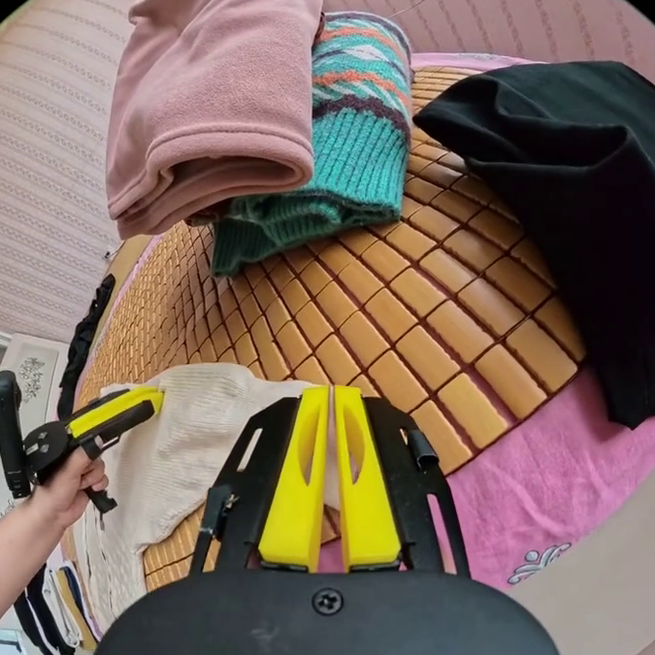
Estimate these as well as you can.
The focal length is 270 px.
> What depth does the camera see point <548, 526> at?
82 mm.
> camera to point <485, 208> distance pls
I'd estimate 174 mm.
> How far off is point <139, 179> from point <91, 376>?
About 838 mm apart.
